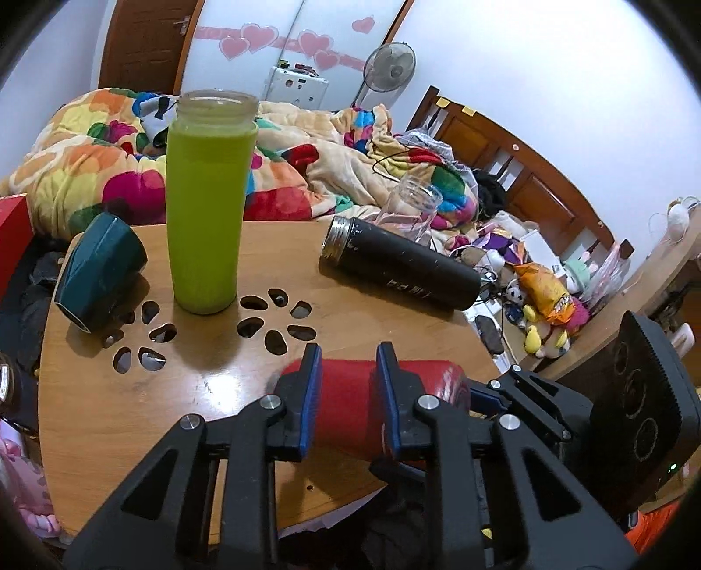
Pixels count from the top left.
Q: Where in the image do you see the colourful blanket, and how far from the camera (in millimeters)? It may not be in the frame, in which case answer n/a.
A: (x=329, y=162), 634 mm
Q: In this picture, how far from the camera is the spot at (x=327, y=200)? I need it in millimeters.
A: 632 mm.
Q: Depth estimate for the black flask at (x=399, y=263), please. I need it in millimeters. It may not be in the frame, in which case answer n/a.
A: 313 mm.
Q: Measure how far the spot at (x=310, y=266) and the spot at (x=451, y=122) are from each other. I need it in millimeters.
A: 1531 mm.
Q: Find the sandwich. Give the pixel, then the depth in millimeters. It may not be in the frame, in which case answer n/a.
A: n/a
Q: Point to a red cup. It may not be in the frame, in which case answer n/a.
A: (x=351, y=404)
